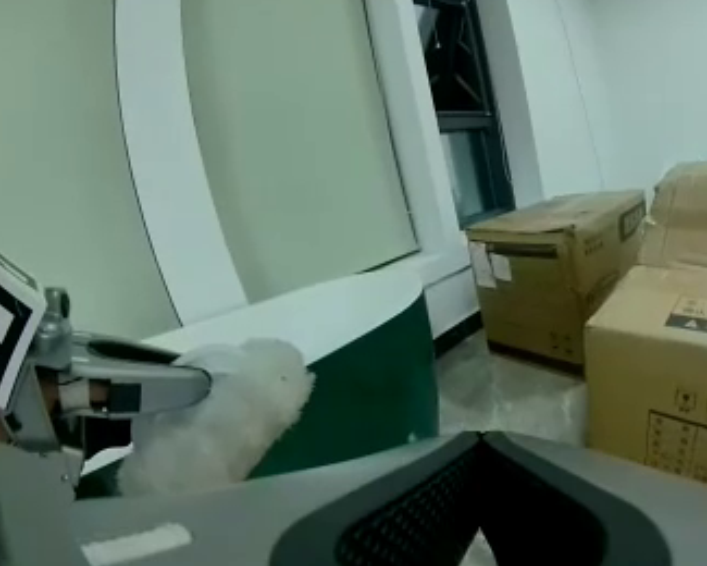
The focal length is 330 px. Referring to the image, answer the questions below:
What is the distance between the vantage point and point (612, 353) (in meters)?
0.411

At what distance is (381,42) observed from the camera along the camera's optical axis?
1257 mm

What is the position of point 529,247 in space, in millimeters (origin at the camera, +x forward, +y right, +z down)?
(865, 506, -109)

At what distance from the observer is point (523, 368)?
106.4cm

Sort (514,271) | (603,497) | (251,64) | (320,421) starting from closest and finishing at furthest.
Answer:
(603,497) → (320,421) → (514,271) → (251,64)

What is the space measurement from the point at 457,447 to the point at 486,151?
211.6cm

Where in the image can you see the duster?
(222, 395)

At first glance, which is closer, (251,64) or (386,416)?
(386,416)

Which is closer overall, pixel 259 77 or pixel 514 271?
pixel 514 271

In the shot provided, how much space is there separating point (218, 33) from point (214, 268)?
2.709 feet

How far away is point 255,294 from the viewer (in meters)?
1.225

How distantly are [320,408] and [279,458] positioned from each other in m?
0.098

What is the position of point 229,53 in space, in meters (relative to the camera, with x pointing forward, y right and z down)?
(1.095, -0.496, -0.787)

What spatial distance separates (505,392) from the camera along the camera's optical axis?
0.991m

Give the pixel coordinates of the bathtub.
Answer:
[329, 321]

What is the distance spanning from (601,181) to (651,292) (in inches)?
82.76

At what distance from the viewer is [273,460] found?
48.9 centimetres

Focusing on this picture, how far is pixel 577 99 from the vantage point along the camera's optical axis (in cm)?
172.3

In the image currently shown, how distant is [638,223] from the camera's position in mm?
935
